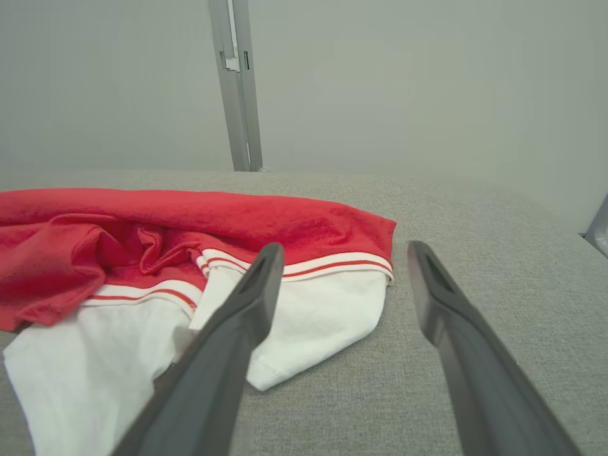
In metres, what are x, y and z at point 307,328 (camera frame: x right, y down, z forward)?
(0.003, 0.067, 0.208)

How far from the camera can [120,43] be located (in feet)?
1.998

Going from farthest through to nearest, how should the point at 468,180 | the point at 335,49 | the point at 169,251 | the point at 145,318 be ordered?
the point at 335,49 → the point at 468,180 → the point at 169,251 → the point at 145,318

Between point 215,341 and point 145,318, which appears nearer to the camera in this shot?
point 215,341

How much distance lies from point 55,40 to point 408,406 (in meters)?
0.825

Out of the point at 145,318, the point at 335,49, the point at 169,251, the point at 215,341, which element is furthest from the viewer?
the point at 335,49

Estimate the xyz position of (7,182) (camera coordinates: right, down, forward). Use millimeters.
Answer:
(-391, -60, 431)

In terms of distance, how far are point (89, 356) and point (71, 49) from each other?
2.197ft

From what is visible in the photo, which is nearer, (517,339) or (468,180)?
(517,339)

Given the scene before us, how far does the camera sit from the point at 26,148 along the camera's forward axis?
73.4cm

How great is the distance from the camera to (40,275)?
22.3 cm

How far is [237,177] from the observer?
445mm

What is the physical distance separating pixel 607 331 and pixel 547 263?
83 mm

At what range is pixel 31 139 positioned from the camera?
720mm

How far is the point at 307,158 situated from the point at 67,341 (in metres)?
0.600

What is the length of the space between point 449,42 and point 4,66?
0.885 meters

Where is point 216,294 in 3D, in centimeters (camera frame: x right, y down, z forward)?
(-5.2, 4.0, 19.3)

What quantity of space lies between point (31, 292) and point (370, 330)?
23.9cm

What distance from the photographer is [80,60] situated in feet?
2.058

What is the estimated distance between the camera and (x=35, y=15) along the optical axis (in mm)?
583

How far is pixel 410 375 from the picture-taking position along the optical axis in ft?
0.650

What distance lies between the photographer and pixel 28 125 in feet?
2.309
